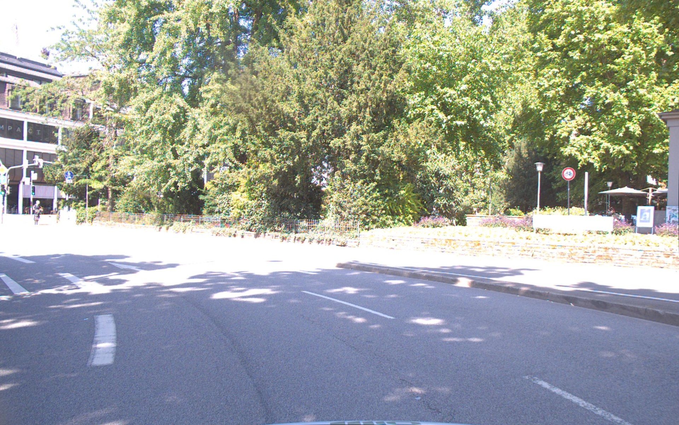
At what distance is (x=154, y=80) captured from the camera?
31622mm

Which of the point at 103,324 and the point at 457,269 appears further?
the point at 457,269

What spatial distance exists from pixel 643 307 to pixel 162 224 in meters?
30.1

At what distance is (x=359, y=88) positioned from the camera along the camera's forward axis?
73.0ft

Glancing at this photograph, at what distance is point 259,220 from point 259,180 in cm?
208

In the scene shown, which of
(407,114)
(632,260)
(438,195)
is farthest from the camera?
(407,114)

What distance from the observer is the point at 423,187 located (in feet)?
85.9

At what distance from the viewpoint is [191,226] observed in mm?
31690

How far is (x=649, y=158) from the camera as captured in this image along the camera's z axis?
160 feet

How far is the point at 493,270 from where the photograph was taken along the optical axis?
13883mm

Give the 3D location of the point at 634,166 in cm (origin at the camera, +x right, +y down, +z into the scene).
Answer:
(2704, -374, 5342)

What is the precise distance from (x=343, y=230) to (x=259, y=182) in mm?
6344

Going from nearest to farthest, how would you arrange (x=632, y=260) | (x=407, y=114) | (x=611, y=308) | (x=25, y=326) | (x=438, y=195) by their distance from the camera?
1. (x=25, y=326)
2. (x=611, y=308)
3. (x=632, y=260)
4. (x=438, y=195)
5. (x=407, y=114)

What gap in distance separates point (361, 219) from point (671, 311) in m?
15.5

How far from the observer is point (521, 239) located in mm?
17432

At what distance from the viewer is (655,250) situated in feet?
48.1

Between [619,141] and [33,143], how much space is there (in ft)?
210

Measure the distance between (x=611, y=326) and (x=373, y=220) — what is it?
1645 cm

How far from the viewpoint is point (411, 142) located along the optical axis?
23195 millimetres

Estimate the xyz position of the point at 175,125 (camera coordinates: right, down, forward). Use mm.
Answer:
(-9324, -4338, 31315)

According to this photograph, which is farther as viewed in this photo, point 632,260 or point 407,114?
point 407,114

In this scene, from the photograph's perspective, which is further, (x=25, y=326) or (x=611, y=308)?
(x=611, y=308)

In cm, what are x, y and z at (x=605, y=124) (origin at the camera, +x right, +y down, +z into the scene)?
(2225, -690, 4885)
